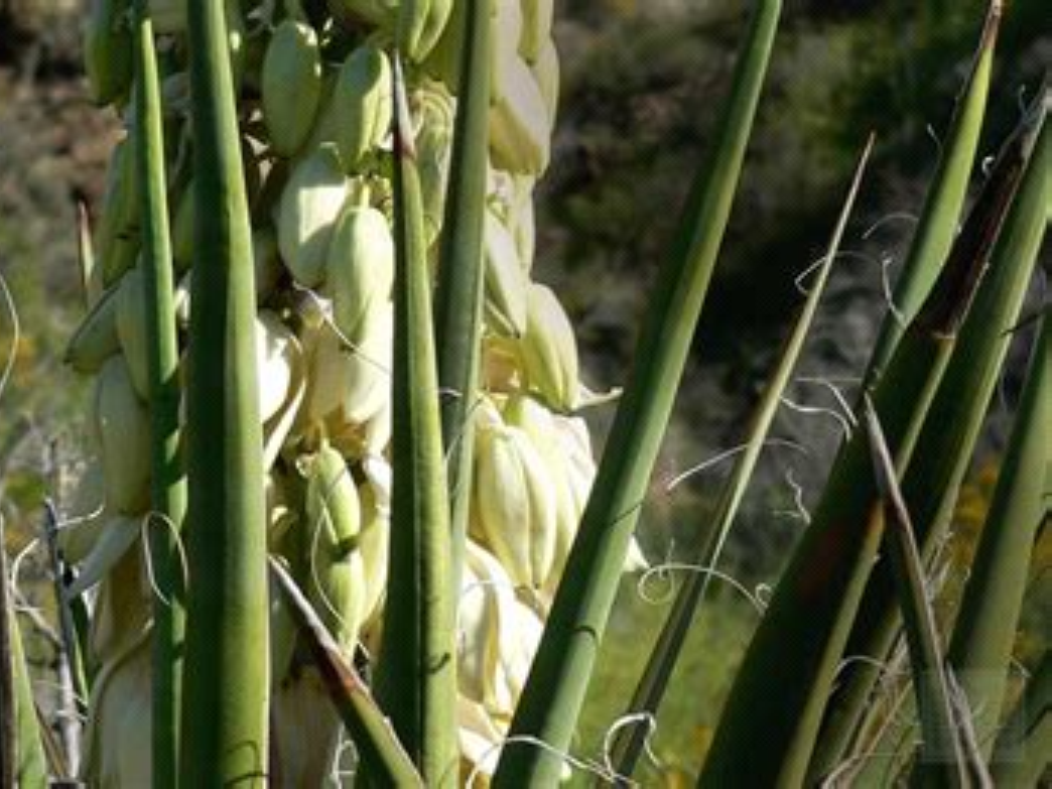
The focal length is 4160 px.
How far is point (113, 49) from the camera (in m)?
1.35
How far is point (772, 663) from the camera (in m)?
1.21
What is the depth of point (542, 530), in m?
1.35
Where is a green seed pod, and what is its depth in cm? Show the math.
Location: (334, 545)
Opposite edges: (324, 445), (346, 651)
Size in pixels = sqrt((346 - 324)^2 + (651 - 445)^2) = 207 px
Real size: about 6.5 cm
Depth = focal length * real size / size in pixels = 4160 * 6.5 / 207 = 130.6 cm
